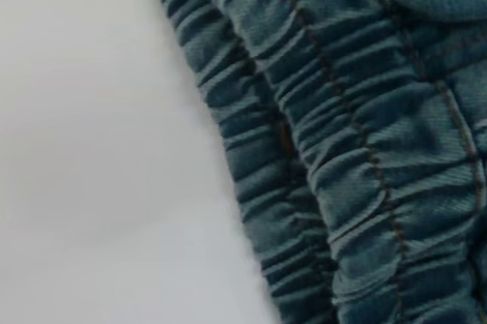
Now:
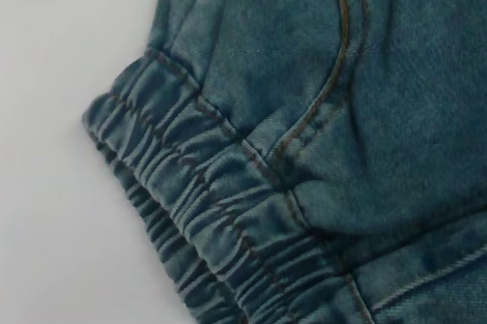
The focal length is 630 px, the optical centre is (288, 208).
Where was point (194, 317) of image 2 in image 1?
[216, 121]
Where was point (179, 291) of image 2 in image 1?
[201, 84]
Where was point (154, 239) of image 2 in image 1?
[172, 13]
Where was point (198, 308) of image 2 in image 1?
[223, 109]
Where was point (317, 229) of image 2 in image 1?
[400, 7]
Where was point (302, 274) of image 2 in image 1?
[374, 72]
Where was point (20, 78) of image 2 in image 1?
out of view
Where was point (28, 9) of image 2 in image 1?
out of view
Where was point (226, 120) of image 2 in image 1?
out of view
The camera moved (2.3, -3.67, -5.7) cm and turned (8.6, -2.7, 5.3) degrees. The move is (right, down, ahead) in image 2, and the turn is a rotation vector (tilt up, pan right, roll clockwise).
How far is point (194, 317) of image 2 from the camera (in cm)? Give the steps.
Same point in image 1: (216, 121)
Lens distortion: small
Without the rotation = (216, 121) rotated by (-8.6, 2.7, -5.3) degrees = (243, 222)
Disparity in y = 222 - 317 = -95 px
Pixels from centre = 222 - 208 = 14 px
Depth = (focal length × move down - pixels from centre × move ahead) / disparity = (630 × (-3.67) - 14 × (-5.7)) / (-95) = (-2312.1 - (-79.8)) / (-95) = -2232.3 / (-95) = 23.5 cm
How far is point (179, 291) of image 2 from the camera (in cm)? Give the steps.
Same point in image 1: (201, 84)
Lens distortion: small
Without the rotation = (201, 84) rotated by (-8.6, 2.7, -5.3) degrees = (226, 187)
Disparity in y = 187 - 291 = -104 px
Pixels from centre = 187 - 208 = -21 px
Depth = (focal length × move down - pixels from centre × move ahead) / disparity = (630 × (-3.67) - (-21) × (-5.7)) / (-104) = (-2312.1 - 119.7) / (-104) = -2431.8 / (-104) = 23.4 cm
